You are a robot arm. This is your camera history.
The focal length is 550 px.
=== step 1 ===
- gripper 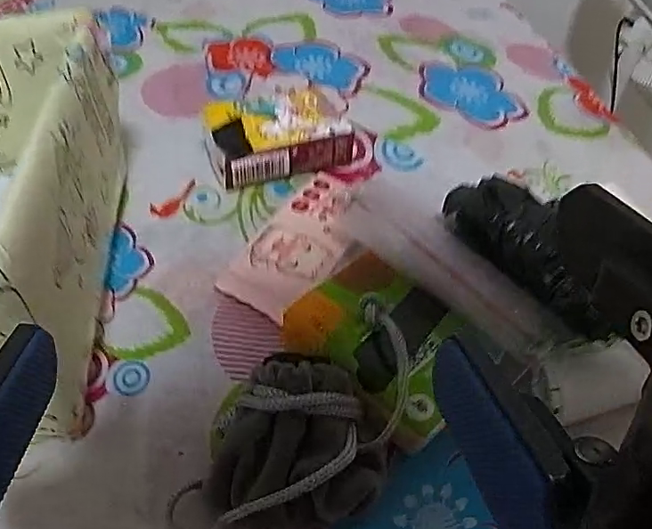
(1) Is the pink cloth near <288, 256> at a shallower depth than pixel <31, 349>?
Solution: nope
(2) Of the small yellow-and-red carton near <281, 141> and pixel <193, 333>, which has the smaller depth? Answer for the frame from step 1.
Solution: pixel <193, 333>
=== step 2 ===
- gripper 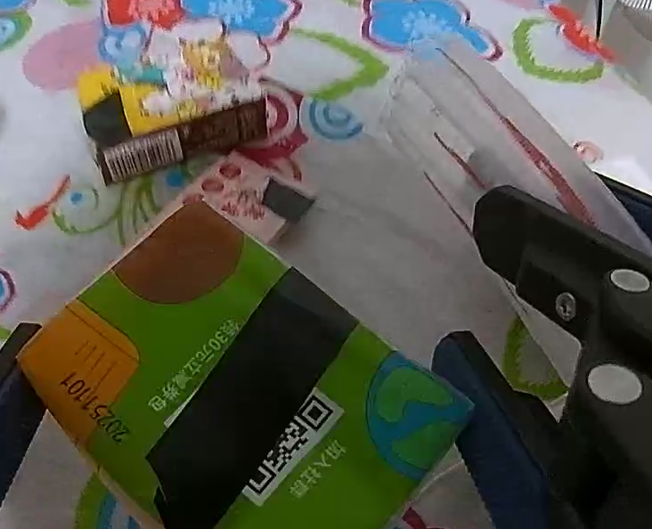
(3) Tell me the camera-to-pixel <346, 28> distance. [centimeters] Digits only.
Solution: 28.2
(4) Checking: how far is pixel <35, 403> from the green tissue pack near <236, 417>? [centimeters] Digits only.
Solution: 4.1
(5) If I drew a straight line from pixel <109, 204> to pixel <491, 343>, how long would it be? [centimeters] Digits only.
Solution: 15.5
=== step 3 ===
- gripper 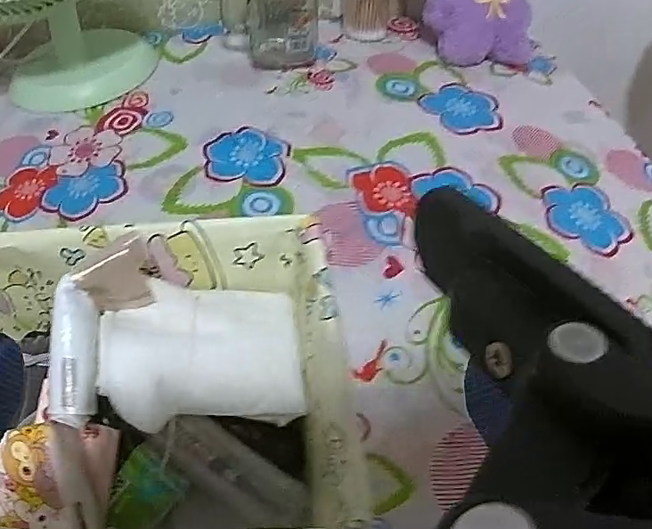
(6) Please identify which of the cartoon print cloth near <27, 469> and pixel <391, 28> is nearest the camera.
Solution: cartoon print cloth near <27, 469>
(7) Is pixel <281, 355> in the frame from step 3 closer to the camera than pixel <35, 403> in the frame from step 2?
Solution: nope
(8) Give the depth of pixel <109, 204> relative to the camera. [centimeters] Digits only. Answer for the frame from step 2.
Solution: 20.5
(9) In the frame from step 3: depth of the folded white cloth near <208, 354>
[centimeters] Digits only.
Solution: 21.9
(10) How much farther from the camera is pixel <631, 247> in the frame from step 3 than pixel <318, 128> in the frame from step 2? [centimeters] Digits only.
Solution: 15.3
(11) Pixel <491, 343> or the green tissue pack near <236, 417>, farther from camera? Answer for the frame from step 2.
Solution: pixel <491, 343>
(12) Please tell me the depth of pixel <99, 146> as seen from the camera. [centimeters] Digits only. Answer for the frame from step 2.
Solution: 19.4
